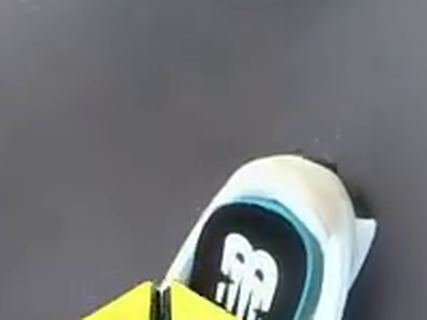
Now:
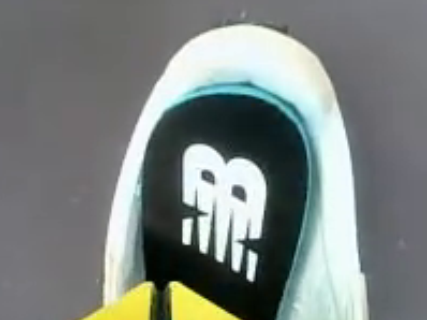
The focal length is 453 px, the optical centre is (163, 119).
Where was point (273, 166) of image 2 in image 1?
[285, 264]
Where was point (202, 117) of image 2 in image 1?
[243, 217]
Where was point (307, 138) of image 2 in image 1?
[311, 252]
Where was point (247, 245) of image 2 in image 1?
[259, 314]
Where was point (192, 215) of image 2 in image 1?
[225, 281]
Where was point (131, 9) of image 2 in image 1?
[244, 113]
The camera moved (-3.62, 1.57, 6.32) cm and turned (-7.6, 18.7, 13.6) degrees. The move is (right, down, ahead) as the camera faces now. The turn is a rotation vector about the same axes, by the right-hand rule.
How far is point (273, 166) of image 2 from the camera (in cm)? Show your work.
Same point in image 1: (285, 264)
Lens distortion: too large to triangulate
Depth by eye ~ 14.2 cm
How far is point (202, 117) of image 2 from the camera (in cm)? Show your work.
Same point in image 1: (243, 217)
Lens distortion: small
Corrected for the turn = (243, 217) rotated by (7.6, -18.7, -13.6) degrees = (108, 151)
Disparity in x = 108 - 202 = -94 px
Pixels from centre = 108 - 163 = -55 px
Depth = (focal length * move right - pixels from centre * move ahead) / disparity = (453 * (-3.62) - (-55) * 6.32) / (-94) = (-1639.86 - (-347.6)) / (-94) = -1292.26 / (-94) = 13.7 cm
